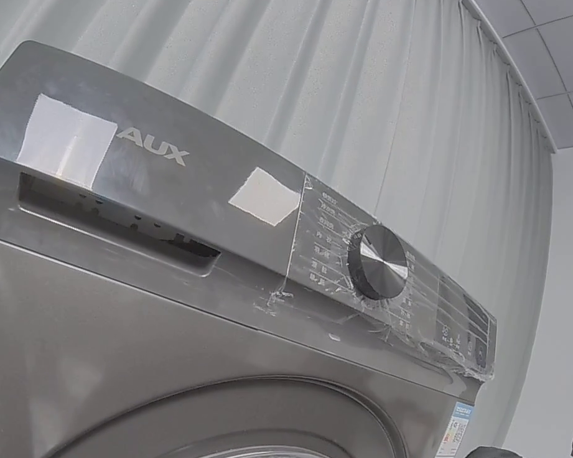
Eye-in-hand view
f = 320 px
<question>Which is more close to camera, point (127, 271) or point (256, 340)? Reply in plain English.</question>
<answer>In the depth comparison of point (127, 271) and point (256, 340), the closer one is point (127, 271).</answer>
<question>How far apart are point (204, 299) and point (477, 287) in real space, point to point? Reply in plain English.</question>
<answer>Point (477, 287) lies at a distance from point (204, 299) of about 158.6 centimeters.</answer>
<question>What is the direct line distance between point (256, 340) and point (211, 137)? Reply in plain English.</question>
<answer>Going straight from point (256, 340) to point (211, 137) covers 13.9 centimeters.</answer>
<question>Which lies at a shorter distance from the camera: point (477, 287) or point (211, 137)? Reply in plain English.</question>
<answer>Of the two, point (477, 287) and point (211, 137), the one nearest the camera is point (211, 137).</answer>
<question>How far back from the lens is point (204, 299)? Reply in plain English.</question>
<answer>The distance between the lens and point (204, 299) is 19.2 centimeters.</answer>
<question>What's the range from the camera to point (101, 389)? Reply in plain English.</question>
<answer>Relative to the camera, point (101, 389) sits at a depth of 15.4 centimeters.</answer>
<question>What depth does the camera see point (20, 121) at? Reply in plain English.</question>
<answer>From the viewpoint of this photo, point (20, 121) is 14.1 centimeters away.</answer>
